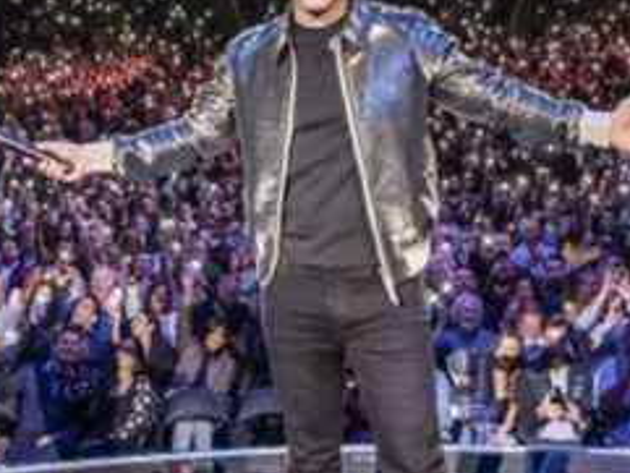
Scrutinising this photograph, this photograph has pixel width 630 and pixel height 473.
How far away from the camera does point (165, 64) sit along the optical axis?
1048 inches

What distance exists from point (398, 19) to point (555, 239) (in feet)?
26.4

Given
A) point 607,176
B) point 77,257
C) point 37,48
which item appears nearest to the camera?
point 77,257

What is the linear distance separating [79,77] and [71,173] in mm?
22051

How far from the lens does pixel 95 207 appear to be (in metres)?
12.5

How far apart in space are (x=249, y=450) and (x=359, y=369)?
1.42 m

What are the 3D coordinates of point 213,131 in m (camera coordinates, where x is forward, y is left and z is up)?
(2.62, 0.23, 0.23)

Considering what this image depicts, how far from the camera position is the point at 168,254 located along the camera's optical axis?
9711mm

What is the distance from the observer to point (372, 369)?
2303 millimetres

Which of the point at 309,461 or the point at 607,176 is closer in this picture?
the point at 309,461

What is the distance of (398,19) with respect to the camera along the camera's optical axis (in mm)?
2352

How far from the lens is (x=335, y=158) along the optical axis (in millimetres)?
2336

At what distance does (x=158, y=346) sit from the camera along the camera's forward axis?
7.76 m

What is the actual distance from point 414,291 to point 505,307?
19.8 ft

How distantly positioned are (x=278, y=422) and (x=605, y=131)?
3.82 m

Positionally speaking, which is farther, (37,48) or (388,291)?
(37,48)

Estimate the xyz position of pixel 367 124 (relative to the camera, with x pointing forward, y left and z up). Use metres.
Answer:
(2.30, -0.10, 0.22)

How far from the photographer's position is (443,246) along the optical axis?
946 centimetres

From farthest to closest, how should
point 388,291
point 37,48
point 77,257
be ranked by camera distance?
point 37,48
point 77,257
point 388,291

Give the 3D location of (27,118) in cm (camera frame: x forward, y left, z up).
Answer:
(1991, 490, 201)

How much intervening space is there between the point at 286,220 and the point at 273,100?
25 cm

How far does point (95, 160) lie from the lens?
2.64 meters
